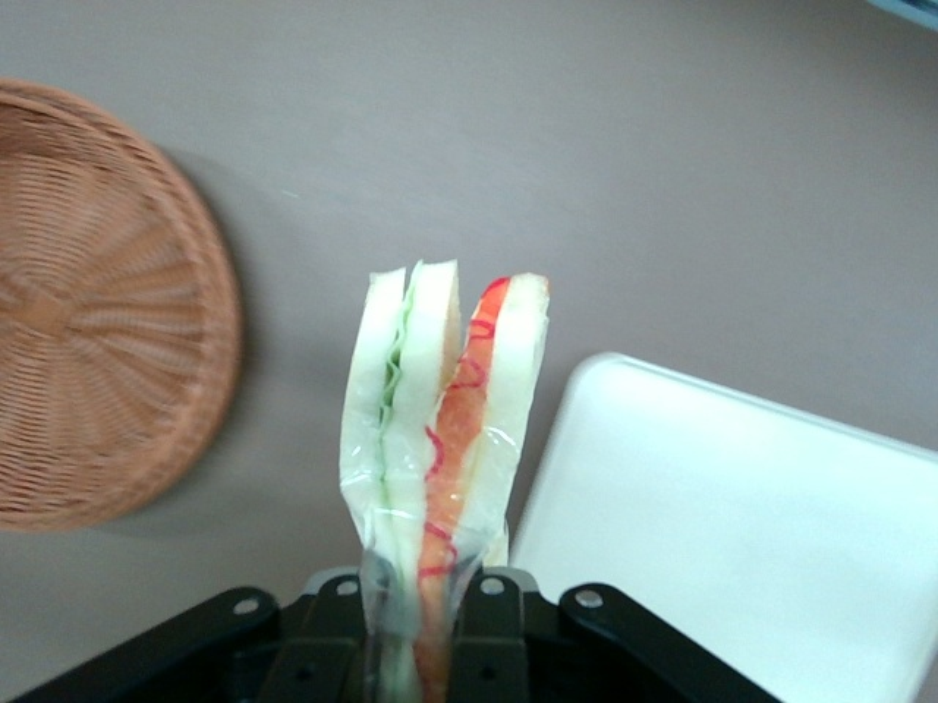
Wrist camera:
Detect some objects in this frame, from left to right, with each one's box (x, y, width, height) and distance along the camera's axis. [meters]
brown wicker basket: [0, 79, 240, 451]; 0.403 m
white plastic tray: [512, 354, 426, 349]; 0.471 m

